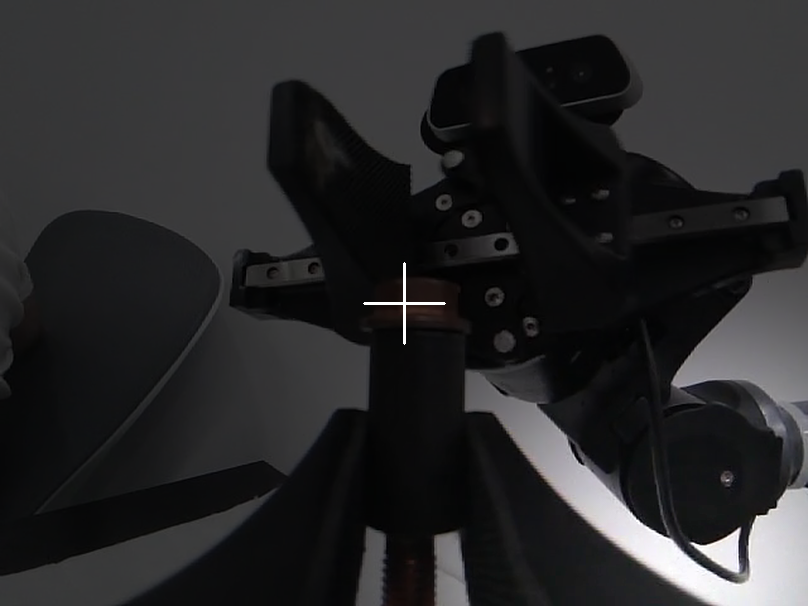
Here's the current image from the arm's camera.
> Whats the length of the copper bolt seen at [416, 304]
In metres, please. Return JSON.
{"value_m": 0.015}
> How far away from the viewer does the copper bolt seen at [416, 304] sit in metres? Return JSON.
{"value_m": 0.109}
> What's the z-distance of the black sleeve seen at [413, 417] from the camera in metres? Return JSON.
{"value_m": 0.104}
